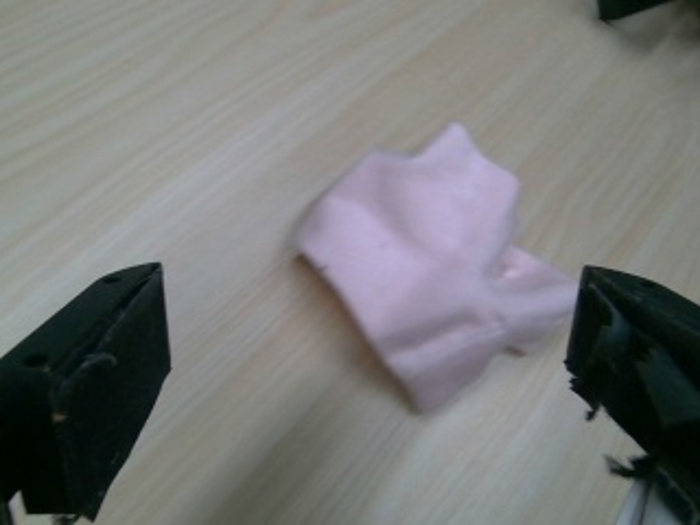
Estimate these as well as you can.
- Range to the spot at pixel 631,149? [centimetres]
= 26
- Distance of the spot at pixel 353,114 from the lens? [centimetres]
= 23
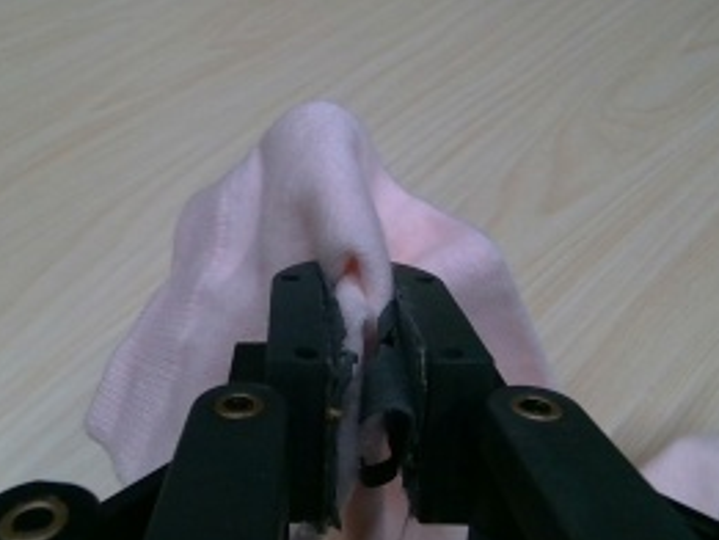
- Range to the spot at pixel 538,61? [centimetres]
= 34
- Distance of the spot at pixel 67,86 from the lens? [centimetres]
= 30
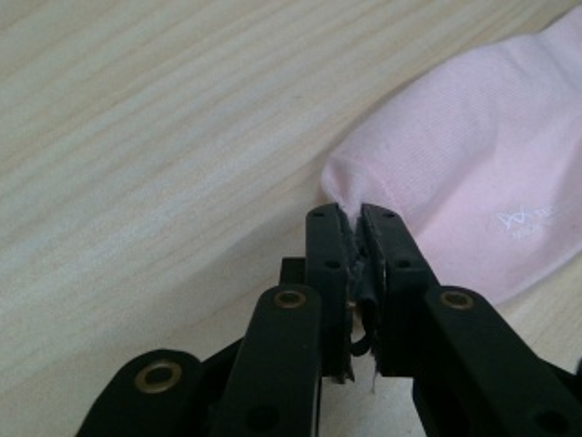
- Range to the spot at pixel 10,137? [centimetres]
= 12
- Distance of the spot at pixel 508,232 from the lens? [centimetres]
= 11
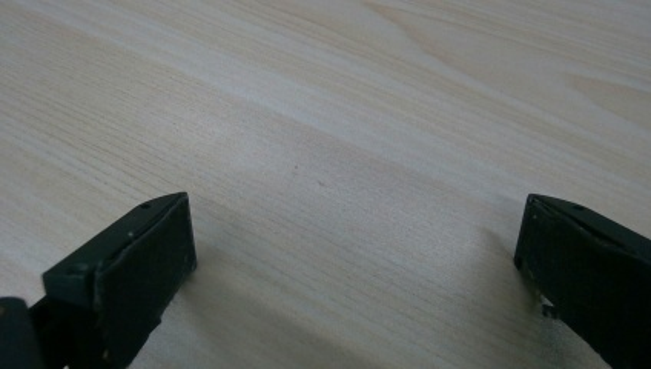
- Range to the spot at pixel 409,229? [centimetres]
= 10
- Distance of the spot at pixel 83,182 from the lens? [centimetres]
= 11
